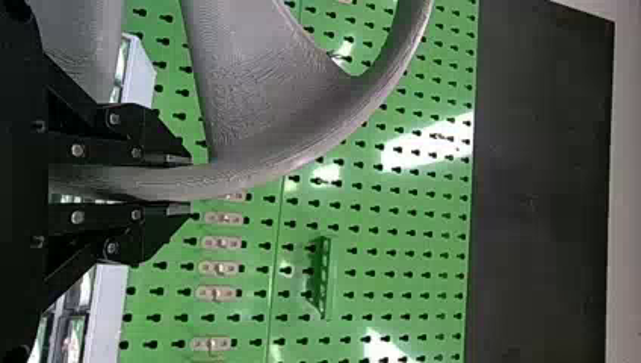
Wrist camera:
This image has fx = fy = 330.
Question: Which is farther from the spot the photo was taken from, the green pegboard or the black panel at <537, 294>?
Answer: The black panel

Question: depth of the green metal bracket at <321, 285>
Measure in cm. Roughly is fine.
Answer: Roughly 68 centimetres

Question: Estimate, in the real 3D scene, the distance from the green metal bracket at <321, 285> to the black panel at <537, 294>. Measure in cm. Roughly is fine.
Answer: Roughly 73 centimetres

